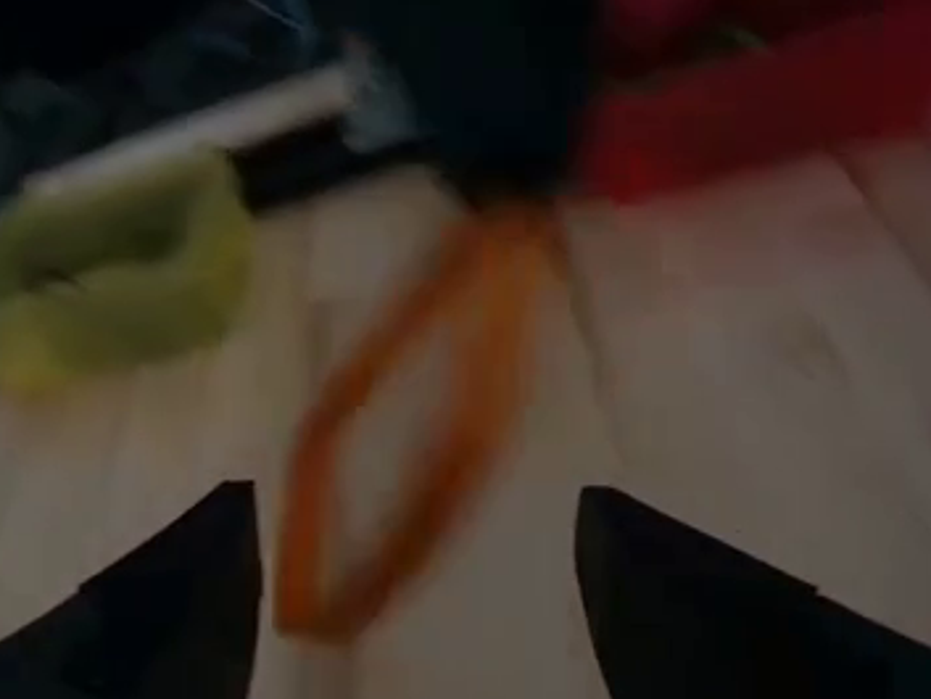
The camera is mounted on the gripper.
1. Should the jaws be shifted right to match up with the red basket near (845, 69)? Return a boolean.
true
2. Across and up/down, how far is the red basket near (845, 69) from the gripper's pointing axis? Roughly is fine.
right: 8 in, up: 2 in
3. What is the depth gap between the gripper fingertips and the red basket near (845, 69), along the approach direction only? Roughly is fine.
about 13 in
